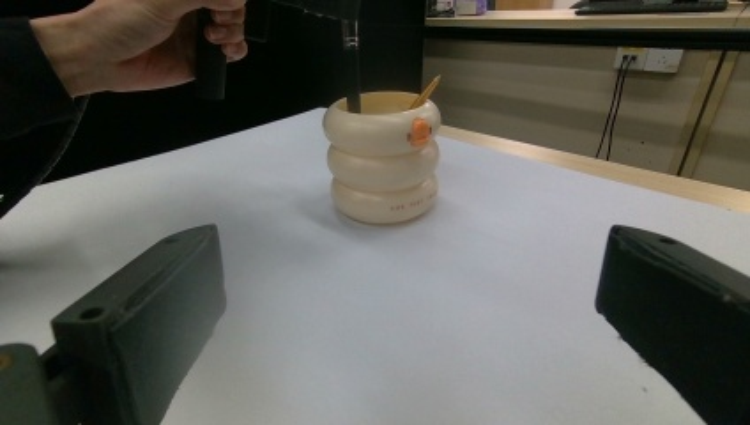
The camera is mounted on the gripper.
Q1. Set the gripper width for the holder: how wide is it?
A. 862 mm
B. 416 mm
C. 201 mm
D. 97 mm
A1. D

Q2. Depth estimate for the holder, please.
A. 639 mm
B. 313 mm
A2. B

